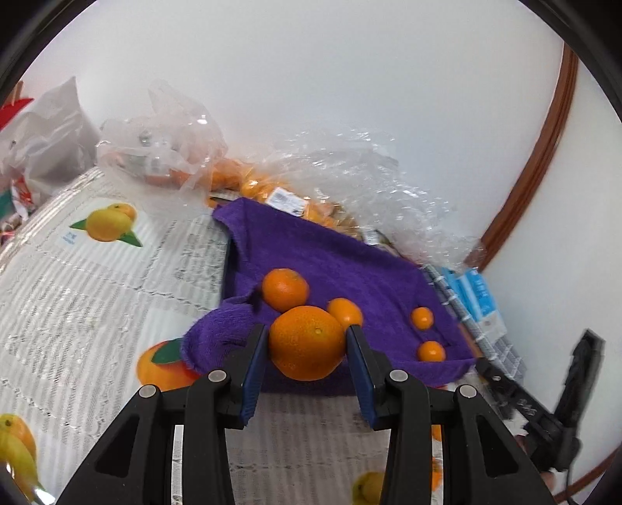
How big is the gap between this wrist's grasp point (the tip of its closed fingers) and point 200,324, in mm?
65

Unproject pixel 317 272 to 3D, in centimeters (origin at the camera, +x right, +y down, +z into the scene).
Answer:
(1.3, 0.4, 29.2)

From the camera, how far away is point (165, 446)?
0.050 metres

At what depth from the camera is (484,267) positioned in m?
0.636

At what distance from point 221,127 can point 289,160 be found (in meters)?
0.146

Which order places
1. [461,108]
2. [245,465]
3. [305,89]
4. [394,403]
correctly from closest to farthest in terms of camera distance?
[394,403], [245,465], [305,89], [461,108]

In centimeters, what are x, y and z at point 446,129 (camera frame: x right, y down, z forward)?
(32.5, -32.5, 41.3)

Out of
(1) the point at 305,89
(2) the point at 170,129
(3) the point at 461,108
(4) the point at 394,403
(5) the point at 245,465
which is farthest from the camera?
(3) the point at 461,108

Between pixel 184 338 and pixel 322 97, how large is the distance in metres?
0.438

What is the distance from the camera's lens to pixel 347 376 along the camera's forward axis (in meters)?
0.161

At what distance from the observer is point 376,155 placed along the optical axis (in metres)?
0.438

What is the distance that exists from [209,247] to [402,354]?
0.812ft

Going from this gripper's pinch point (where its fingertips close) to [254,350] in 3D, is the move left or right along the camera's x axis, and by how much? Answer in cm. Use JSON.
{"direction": "left", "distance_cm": 2.1}

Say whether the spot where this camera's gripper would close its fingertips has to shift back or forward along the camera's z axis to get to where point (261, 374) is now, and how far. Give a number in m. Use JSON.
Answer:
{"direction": "back", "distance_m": 0.039}

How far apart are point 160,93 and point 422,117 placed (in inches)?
19.17

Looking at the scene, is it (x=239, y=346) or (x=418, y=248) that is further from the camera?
(x=418, y=248)

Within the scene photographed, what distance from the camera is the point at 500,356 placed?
0.364m

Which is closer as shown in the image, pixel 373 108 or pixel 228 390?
pixel 228 390

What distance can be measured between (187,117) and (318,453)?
0.311 metres

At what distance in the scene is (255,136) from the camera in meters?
0.379

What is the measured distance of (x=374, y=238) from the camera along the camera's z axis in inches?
16.47

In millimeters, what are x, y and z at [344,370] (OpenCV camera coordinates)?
(26, 69, 154)

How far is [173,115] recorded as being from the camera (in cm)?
17.3

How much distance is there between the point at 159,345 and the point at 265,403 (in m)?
0.084

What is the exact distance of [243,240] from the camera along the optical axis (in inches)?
8.77

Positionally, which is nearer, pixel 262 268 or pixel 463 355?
pixel 262 268

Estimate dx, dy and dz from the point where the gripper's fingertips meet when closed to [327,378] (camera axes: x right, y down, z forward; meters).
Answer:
(0.015, 0.042, 0.025)
